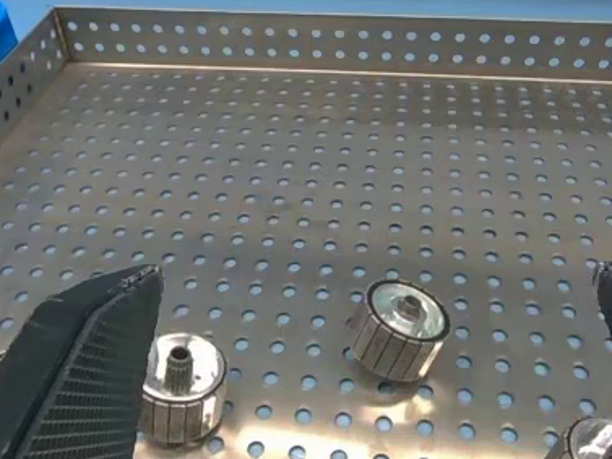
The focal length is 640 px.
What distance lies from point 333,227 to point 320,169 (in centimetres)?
4.4

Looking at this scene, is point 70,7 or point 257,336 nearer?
point 257,336

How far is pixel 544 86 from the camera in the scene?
408 millimetres

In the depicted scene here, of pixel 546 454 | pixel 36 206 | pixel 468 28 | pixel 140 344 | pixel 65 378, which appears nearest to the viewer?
pixel 65 378

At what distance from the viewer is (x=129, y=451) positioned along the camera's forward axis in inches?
3.43

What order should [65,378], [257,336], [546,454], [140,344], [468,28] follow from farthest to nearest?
[468,28] → [257,336] → [546,454] → [140,344] → [65,378]

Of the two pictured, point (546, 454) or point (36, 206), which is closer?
point (546, 454)

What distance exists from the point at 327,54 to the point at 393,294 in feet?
0.71

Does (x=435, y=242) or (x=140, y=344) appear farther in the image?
(x=435, y=242)

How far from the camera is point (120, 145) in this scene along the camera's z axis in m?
0.37

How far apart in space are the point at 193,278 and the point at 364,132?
14.2 centimetres

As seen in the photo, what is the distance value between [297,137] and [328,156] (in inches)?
1.05

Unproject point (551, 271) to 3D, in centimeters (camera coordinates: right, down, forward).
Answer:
(11.4, 2.0, 29.9)

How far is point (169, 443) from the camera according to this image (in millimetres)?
240

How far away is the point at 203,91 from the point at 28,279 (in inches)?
6.79

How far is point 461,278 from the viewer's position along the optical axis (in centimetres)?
29.8

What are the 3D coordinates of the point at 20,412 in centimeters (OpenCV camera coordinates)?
(-2.8, 1.8, 6.2)

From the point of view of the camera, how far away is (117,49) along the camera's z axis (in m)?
0.43

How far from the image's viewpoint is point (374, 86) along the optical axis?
1.352 feet

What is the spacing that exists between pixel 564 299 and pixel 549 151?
0.357 ft

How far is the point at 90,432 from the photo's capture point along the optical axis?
0.07 metres

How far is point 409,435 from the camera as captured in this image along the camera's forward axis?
241 mm

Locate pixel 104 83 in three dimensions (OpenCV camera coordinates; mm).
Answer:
(-135, -97, 423)
